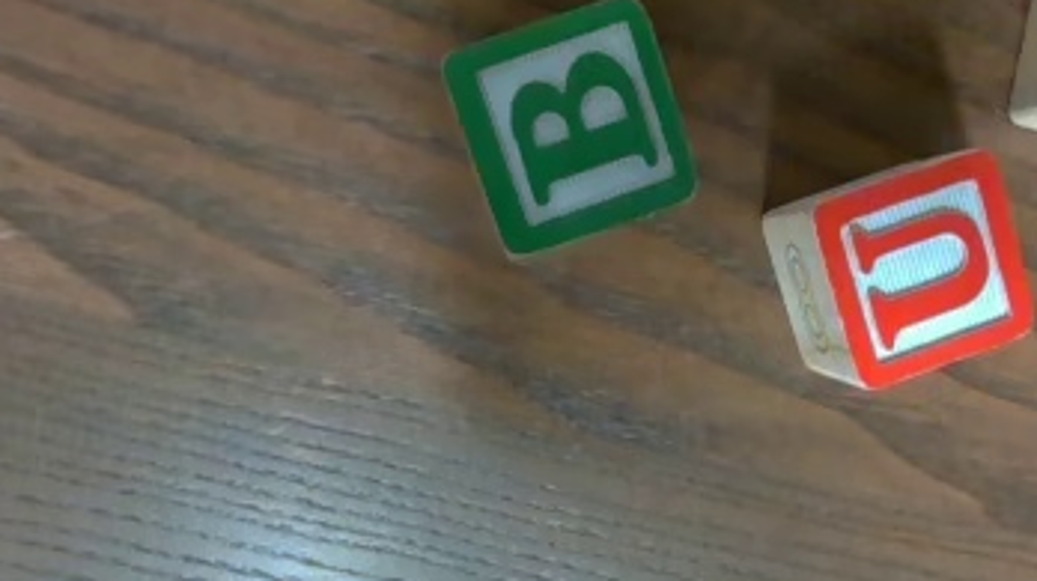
- Quick check: width of the cube located at (895, 245)?
- 3.7 cm
- Estimate the camera's range to the cube located at (895, 245).
- 14.5 cm
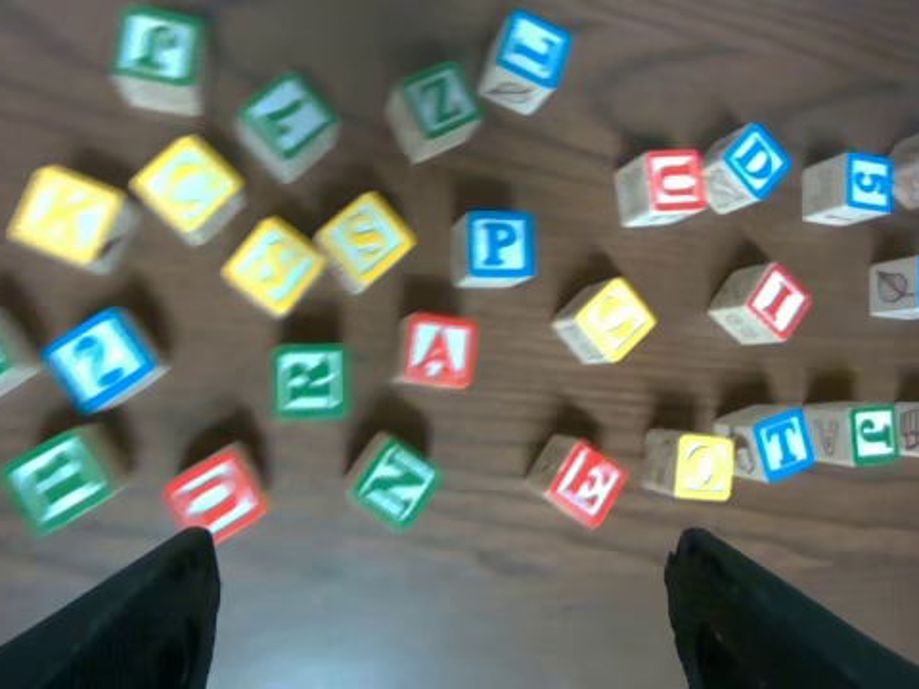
- Estimate the camera's range to the wooden block located at (190, 184).
- 24.7 cm
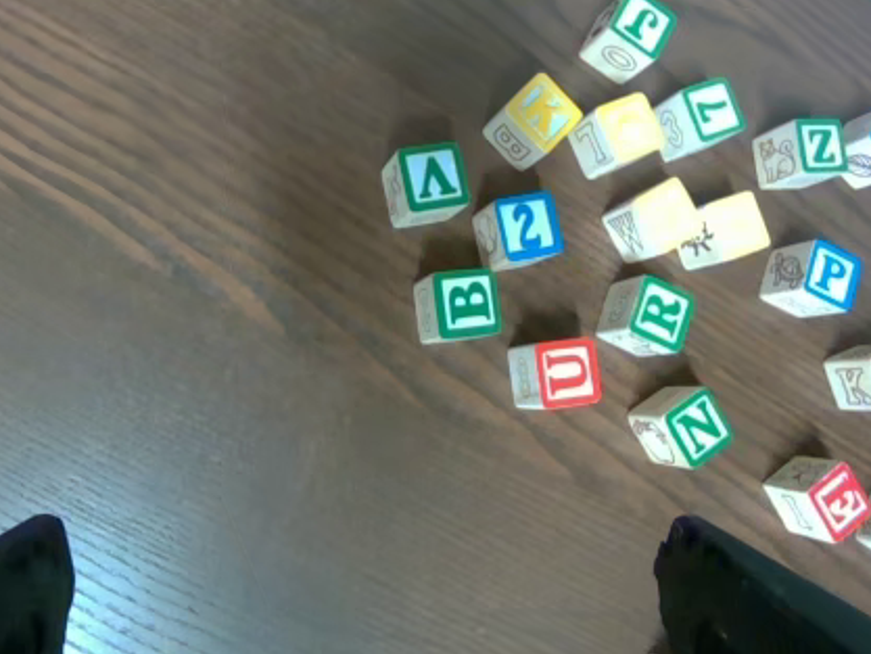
- Estimate the camera's range to the cube located at (631, 32).
- 33.8 cm
